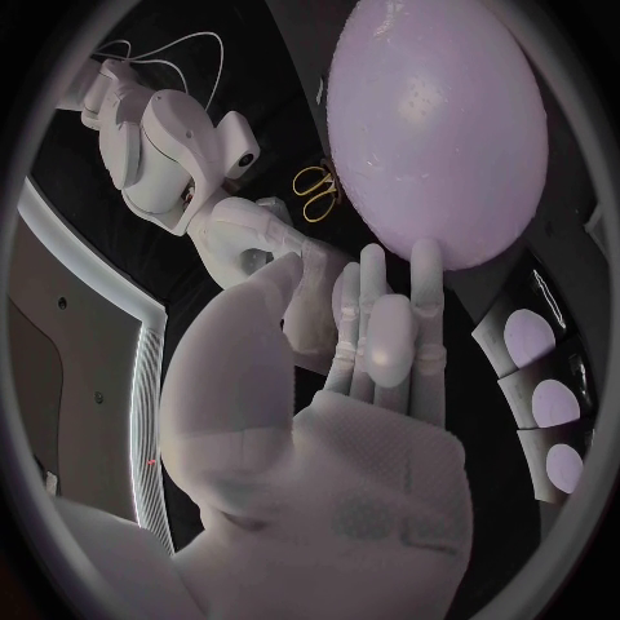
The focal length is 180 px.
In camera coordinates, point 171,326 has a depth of 1.247 m.
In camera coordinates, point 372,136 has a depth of 0.069 m.
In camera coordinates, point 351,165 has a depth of 0.093 m.
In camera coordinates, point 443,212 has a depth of 0.070 m.
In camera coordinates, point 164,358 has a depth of 1.163 m.
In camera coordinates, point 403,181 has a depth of 0.073 m.
